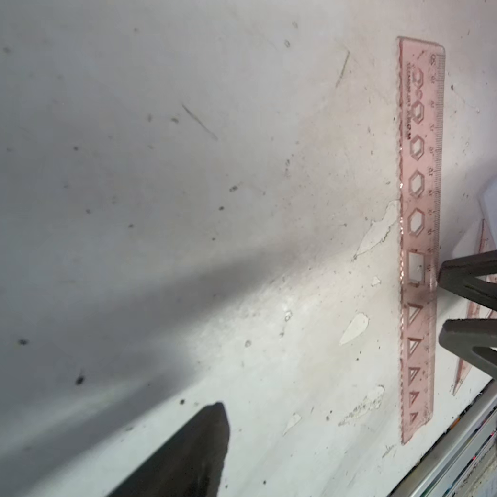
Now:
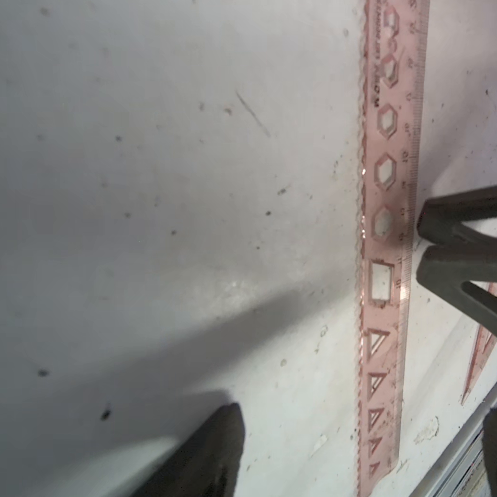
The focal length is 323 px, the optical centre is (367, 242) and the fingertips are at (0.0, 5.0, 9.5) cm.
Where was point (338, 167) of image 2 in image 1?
[291, 165]
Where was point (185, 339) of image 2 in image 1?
[149, 315]
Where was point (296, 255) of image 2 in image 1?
[253, 245]
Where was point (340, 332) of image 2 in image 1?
[306, 317]
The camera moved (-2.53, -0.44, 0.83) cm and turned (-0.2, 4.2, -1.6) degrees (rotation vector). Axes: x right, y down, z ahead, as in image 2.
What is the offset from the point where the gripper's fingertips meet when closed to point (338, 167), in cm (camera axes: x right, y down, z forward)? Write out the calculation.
In image 1: (291, 165)
Lens distortion: small
With the camera's turn undone = (291, 165) rotated by (0.2, -4.2, 1.6) degrees = (268, 160)
Parallax in x = 268 - 338 = -70 px
Pixels from centre = 268 - 367 = -99 px
Depth = (focal length * move right - pixels from centre * move ahead) / parallax = (323 * (-2.53) - (-99) * 0.83) / (-70) = (-817.19 - (-82.17)) / (-70) = -735.02 / (-70) = 10.5 cm
Right of the camera = (x - centre x) * depth / focal length = (338 - 367) * 10.5 / 323 = -0.9 cm
Down from the camera = (y - centre y) * depth / focal length = (167 - 242) * 10.5 / 323 = -2.4 cm
From the fingertips = (right, down, depth) - fingertips = (-0.9, -2.4, 10.5) - (0.0, 5.0, 9.5) = (-0.9, -7.4, 1.0) cm
Would the fingertips close on that exact spot? no
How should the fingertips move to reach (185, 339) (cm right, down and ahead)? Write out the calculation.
In image 1: (149, 315)
Lens distortion: small
With the camera's turn undone = (149, 315) rotated by (0.2, -4.2, 1.6) degrees = (111, 311)
Parallax in x = 111 - 185 = -74 px
Pixels from centre = 111 - 367 = -256 px
Depth = (focal length * move right - pixels from centre * move ahead) / parallax = (323 * (-2.53) - (-256) * 0.83) / (-74) = (-817.19 - (-212.48)) / (-74) = -604.71 / (-74) = 8.2 cm
Right of the camera: about -4.6 cm
Down from the camera: about 2.3 cm
From the fingertips = (right, down, depth) - fingertips = (-4.6, 2.3, 8.2) - (0.0, 5.0, 9.5) = (-4.6, -2.7, -1.3) cm
Would the fingertips close on that exact spot? no
